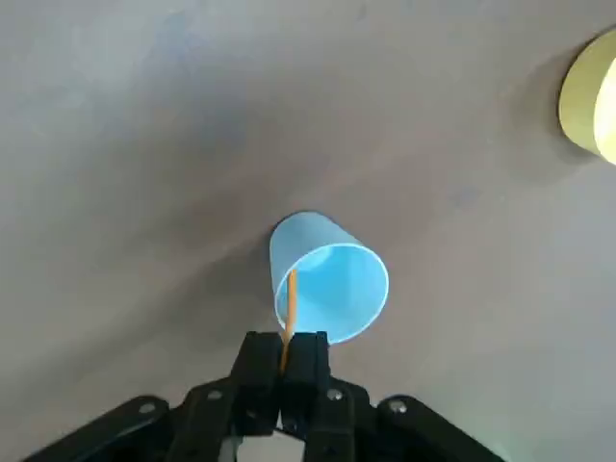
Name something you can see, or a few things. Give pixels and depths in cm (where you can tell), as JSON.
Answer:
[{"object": "orange brush", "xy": [293, 301]}, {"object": "blue cup", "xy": [309, 241], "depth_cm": 23.9}]

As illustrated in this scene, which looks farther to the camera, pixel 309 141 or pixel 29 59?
pixel 309 141

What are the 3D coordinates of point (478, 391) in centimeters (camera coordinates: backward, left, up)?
(-46.7, -21.2, -19.8)

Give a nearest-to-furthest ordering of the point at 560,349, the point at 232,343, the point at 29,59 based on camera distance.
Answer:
the point at 29,59 → the point at 232,343 → the point at 560,349

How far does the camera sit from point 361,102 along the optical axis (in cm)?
27.8

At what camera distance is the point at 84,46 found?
0.217m

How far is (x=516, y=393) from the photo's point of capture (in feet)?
1.619

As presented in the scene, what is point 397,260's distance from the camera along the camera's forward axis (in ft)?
1.136

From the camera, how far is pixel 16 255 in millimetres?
251

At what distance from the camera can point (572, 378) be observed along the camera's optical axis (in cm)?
51.9

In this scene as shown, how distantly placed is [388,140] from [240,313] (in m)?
0.190

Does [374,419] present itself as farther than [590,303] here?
No

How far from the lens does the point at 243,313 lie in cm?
32.1

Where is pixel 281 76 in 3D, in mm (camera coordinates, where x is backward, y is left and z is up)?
(-255, 20, 109)

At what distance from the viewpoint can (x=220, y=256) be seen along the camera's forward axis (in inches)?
11.60

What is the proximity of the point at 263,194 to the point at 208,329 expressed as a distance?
0.417 feet

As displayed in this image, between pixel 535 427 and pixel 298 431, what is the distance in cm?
58.7

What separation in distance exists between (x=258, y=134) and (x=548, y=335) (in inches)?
17.15
